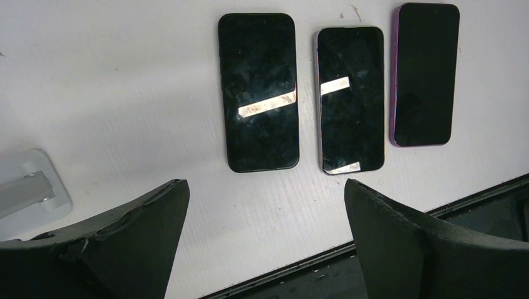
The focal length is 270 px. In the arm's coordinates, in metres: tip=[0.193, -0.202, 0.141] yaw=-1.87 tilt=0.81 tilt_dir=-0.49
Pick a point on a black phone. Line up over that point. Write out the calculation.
Black phone: at (427, 31)
Where the gripper would land: (243, 160)
Offset right in the picture ≈ 0.189 m
Offset up in the picture ≈ 0.134 m
Picture right, in the arm's axes = (cos(yaw), sin(yaw)) = (cos(-1.87), sin(-1.87)) = (-0.295, -0.956)
Picture up, in the arm's axes = (-sin(yaw), cos(yaw)) = (0.956, -0.295)
Move = offset right × picture right + offset up × picture up = 0.189 × (-0.295, -0.956) + 0.134 × (0.956, -0.295) = (0.072, -0.220) m
New position = tip + move = (0.193, -0.202) + (0.072, -0.220) = (0.265, -0.422) m
Distance to move = √(0.072² + (-0.220)²) = 0.231 m
Lined up already (within 0.02 m)? 0.231 ≥ 0.02, so no
